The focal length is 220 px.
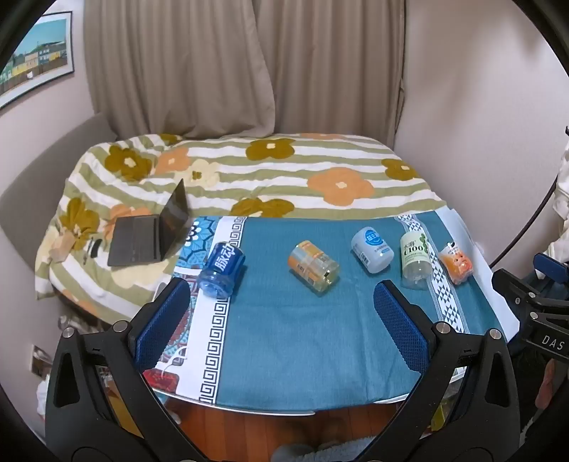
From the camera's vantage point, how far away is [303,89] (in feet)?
4.143

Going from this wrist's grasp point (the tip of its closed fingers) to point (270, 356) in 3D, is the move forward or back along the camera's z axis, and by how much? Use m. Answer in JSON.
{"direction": "forward", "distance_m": 0.158}

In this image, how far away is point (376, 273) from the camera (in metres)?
0.396

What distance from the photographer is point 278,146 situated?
1151 millimetres

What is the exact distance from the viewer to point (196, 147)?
1169mm

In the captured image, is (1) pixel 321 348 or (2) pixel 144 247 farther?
(2) pixel 144 247

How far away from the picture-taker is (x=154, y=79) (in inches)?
40.81

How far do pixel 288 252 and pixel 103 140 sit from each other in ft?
5.062

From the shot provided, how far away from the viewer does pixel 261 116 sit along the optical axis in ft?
4.096

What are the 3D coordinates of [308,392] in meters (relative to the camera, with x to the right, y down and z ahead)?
(0.037, 0.252, 0.240)

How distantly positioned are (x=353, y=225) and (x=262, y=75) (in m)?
1.032

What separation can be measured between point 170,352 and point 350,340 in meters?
0.295

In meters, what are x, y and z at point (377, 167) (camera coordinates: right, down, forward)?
(0.493, -0.260, 1.042)

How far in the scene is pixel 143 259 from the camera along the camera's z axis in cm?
63.3

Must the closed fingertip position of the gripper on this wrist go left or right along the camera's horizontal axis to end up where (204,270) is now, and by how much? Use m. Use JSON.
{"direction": "left", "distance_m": 0.128}

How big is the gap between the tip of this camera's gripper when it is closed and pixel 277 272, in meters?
0.286

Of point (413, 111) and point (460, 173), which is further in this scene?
point (413, 111)

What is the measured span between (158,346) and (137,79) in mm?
1644

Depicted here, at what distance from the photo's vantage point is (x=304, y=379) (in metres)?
0.258

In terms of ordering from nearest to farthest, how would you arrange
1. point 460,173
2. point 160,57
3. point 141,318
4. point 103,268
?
point 141,318, point 103,268, point 460,173, point 160,57

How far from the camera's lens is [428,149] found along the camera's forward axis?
103.4 centimetres

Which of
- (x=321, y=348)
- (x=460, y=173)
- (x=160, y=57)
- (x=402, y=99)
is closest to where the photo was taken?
(x=321, y=348)

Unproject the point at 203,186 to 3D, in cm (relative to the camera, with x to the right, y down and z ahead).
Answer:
(-36.4, -14.8, 95.8)

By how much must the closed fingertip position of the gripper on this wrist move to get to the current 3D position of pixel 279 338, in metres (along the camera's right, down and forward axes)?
(-0.004, 0.157, 0.180)

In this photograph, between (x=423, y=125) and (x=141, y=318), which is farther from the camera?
(x=423, y=125)

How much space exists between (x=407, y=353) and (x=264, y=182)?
0.916 metres

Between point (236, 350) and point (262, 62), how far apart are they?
4.241ft
